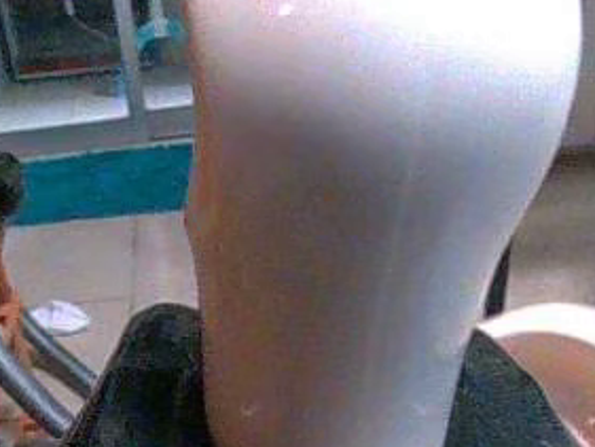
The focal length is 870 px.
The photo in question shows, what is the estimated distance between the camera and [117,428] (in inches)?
2.50

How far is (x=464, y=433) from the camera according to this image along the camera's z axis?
6.7 centimetres

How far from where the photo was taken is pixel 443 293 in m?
0.058

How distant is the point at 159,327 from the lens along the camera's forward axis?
7.5 cm

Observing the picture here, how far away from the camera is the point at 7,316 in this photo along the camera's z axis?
3.209 feet

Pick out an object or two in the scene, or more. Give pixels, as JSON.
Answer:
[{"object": "broom handle", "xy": [371, 145]}]

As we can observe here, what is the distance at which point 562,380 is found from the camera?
617 mm

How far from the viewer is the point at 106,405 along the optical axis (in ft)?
0.216
